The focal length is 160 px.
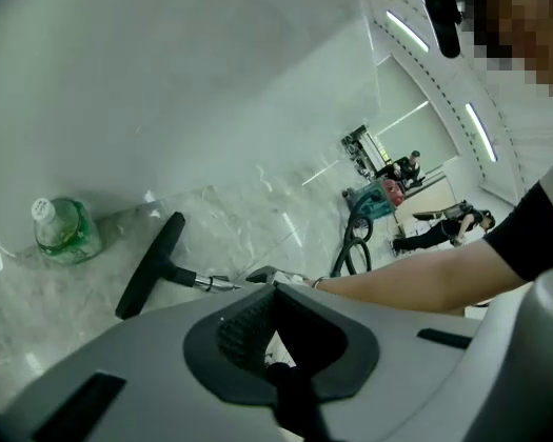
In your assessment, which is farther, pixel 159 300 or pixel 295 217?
pixel 295 217

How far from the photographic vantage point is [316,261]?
0.754 metres

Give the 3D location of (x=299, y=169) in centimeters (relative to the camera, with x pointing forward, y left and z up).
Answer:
(99.0, -15.1, 33.1)

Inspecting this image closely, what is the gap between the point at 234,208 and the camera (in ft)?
1.823

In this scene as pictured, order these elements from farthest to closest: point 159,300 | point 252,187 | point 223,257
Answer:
point 252,187 > point 223,257 > point 159,300

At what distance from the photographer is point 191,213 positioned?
0.443m

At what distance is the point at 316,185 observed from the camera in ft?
3.485

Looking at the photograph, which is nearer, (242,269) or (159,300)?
(159,300)

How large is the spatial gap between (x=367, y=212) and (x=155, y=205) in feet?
4.627

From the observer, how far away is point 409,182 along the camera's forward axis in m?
2.902

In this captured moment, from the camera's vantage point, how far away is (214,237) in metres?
0.468

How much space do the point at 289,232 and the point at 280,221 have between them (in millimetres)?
61

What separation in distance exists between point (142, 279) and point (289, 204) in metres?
0.647

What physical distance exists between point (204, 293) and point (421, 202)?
5.353 metres

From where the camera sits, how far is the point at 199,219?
0.455 m

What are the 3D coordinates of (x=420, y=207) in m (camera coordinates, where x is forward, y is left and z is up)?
(3.581, -4.072, 0.301)

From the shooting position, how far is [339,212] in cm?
115.9

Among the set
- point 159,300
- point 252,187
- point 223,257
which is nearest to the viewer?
point 159,300

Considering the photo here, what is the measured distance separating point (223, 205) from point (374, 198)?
1.164 m

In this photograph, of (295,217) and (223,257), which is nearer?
(223,257)

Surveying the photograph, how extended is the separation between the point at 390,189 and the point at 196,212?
1.311 metres

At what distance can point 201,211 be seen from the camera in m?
0.468

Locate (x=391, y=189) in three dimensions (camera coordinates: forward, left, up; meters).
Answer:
(1.074, -0.901, 0.231)
